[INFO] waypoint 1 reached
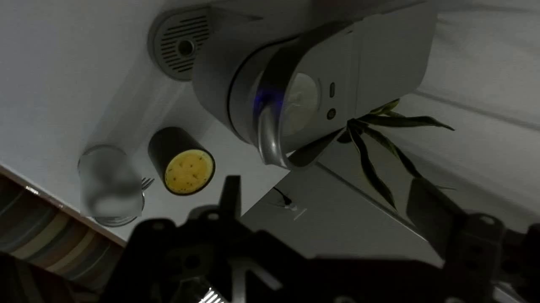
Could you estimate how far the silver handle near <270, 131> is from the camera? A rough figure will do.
I'd estimate 24cm.
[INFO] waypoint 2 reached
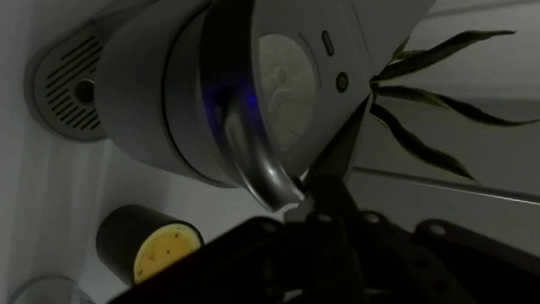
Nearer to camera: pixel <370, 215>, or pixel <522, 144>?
Pixel <370, 215> sits closer.
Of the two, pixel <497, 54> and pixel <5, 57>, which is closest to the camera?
Pixel <5, 57>, by the look of it.
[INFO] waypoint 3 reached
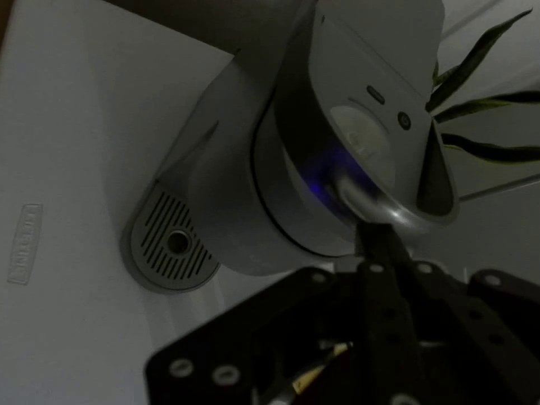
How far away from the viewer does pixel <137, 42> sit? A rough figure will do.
That's 53cm.
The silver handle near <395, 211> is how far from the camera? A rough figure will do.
About 19cm from the camera.
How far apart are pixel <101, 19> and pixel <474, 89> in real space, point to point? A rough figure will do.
89cm or so.
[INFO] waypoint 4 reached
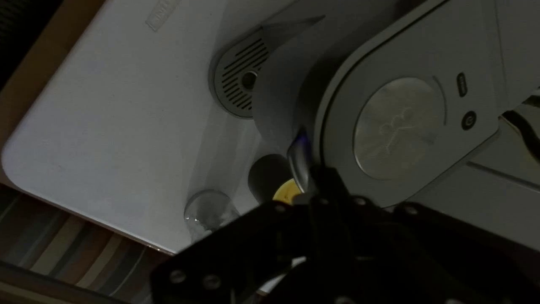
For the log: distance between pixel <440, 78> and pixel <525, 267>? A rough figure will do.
Somewhere around 13cm.
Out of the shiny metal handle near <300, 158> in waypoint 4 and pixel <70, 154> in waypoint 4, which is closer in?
It looks like the shiny metal handle near <300, 158> in waypoint 4 is nearer.
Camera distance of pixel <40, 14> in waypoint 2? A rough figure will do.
I'd say 40cm.
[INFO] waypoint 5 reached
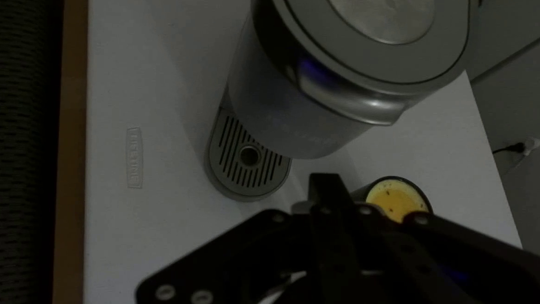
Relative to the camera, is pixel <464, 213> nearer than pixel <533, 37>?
Yes.
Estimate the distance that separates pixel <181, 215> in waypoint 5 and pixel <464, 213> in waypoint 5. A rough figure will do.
~42cm
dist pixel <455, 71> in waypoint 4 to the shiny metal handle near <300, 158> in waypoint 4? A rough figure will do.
11cm
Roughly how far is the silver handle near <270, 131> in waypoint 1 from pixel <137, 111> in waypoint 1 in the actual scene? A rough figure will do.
Around 36cm, point to point.
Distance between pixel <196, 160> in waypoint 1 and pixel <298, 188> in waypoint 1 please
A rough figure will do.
Just about 77cm.
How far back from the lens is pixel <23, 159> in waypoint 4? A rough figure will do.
38cm, roughly.
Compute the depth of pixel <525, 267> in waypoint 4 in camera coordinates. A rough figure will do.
The depth is 9cm.
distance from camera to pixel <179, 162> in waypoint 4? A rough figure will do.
It's about 46cm away.
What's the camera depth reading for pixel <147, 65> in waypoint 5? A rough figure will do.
About 44cm.
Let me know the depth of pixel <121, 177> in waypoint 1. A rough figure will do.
43cm.
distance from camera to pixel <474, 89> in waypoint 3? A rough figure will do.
It's about 102cm away.
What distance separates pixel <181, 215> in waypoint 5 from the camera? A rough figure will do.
That's 40cm.
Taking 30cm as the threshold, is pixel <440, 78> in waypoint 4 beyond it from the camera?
No.
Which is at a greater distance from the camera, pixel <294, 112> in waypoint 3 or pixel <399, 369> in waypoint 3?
I think pixel <294, 112> in waypoint 3.
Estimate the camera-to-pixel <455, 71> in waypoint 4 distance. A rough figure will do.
About 19cm.
